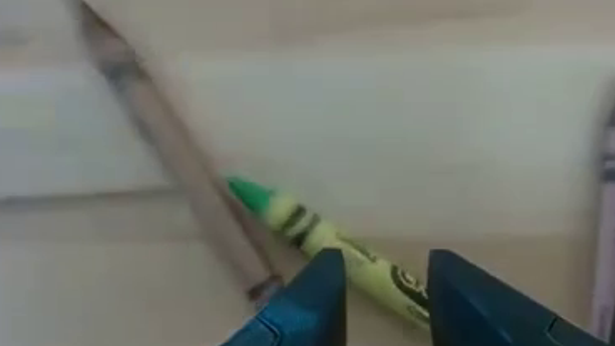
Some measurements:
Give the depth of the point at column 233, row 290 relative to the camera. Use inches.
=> Roughly 5.5 in
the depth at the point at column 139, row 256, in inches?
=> Roughly 5.6 in
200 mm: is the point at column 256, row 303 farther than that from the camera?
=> No
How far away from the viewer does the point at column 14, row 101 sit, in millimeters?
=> Roughly 146 mm
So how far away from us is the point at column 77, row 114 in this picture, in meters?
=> Roughly 0.143 m
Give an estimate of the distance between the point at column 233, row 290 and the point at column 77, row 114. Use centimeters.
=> Roughly 6.0 cm
